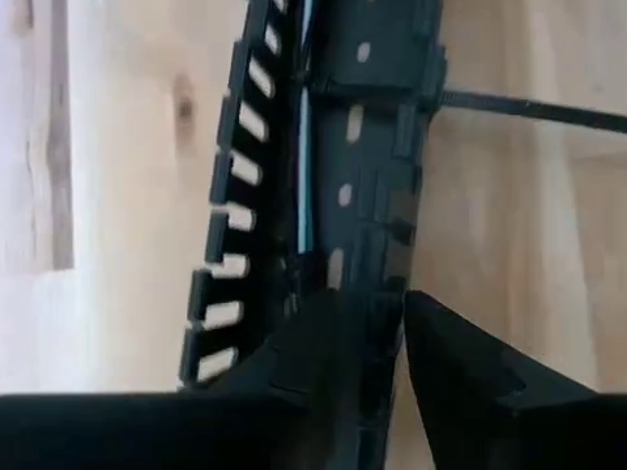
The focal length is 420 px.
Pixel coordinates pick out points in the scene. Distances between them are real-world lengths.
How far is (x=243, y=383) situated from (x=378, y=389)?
0.05 metres

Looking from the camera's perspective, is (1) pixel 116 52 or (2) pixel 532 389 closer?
(2) pixel 532 389

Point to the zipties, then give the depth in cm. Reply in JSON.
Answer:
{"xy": [594, 120], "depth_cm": 12.4}

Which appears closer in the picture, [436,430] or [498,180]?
[436,430]

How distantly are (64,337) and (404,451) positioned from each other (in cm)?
13.2

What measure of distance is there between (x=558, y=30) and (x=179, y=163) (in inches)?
5.36

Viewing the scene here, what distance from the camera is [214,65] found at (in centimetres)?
15.9

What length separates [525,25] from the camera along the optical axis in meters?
0.13

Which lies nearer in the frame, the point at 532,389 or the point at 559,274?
the point at 532,389

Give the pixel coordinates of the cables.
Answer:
[305,144]

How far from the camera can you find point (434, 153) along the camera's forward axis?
136mm

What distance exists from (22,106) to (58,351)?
0.10 meters

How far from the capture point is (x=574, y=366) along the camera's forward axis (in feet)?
0.39

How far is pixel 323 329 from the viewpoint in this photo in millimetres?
81

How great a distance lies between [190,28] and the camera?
0.536 ft

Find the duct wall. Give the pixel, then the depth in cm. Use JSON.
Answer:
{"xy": [365, 156], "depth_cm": 11.8}

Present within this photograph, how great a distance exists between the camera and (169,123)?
16.2 cm

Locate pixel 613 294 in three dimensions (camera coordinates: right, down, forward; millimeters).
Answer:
(89, 18, 119)

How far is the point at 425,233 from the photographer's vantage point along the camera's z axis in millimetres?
135

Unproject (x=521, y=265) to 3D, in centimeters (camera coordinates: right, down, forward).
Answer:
(6.4, 0.9, 12.6)
